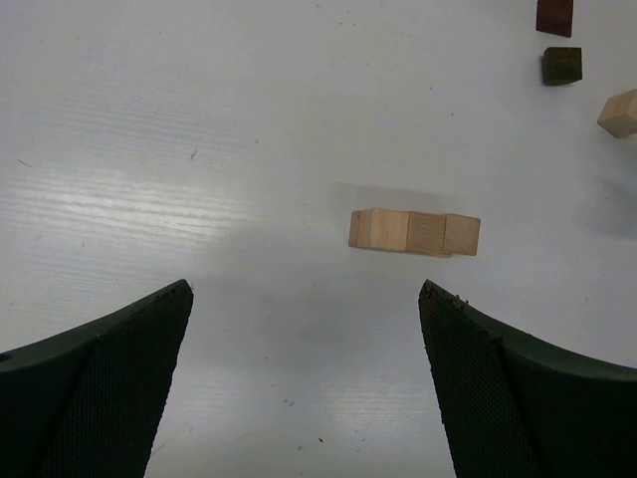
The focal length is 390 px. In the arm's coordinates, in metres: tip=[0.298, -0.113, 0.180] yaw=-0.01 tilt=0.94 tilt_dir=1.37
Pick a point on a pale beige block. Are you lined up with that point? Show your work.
Pale beige block: at (461, 228)
Where the gripper would land, going straight down: (258, 269)
Gap right in the picture ≈ 0.151 m
Gap up in the picture ≈ 0.033 m
Picture right, in the arm's axes = (cos(yaw), sin(yaw)) = (cos(-0.01), sin(-0.01)) = (1.000, -0.010)
Picture up, in the arm's axes = (-sin(yaw), cos(yaw)) = (0.010, 1.000)
Move = gap right × picture right + gap up × picture up = 0.151 × (1.000, -0.010) + 0.033 × (0.010, 1.000) = (0.151, 0.031) m
New position = tip + move = (0.298, -0.113) + (0.151, 0.031) = (0.449, -0.082) m
Distance to move = √(0.151² + 0.031²) = 0.154 m
Lined up (within 0.02 m)? 0.154 ≥ 0.02, so no
